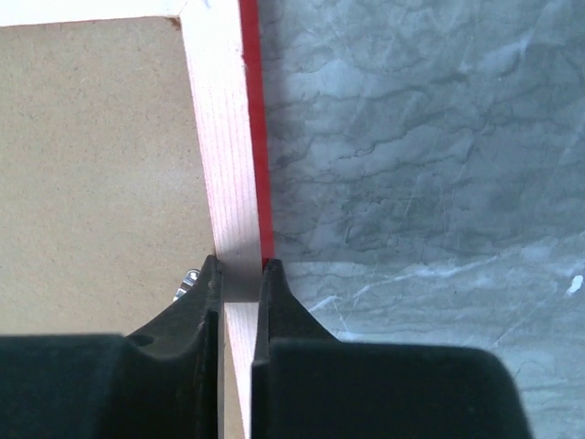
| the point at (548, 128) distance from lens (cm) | 11.9 |
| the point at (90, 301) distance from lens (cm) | 17.7 |
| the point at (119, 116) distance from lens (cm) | 13.3 |
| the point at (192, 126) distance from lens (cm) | 13.1 |
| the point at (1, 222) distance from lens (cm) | 16.2 |
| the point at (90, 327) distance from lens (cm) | 18.7 |
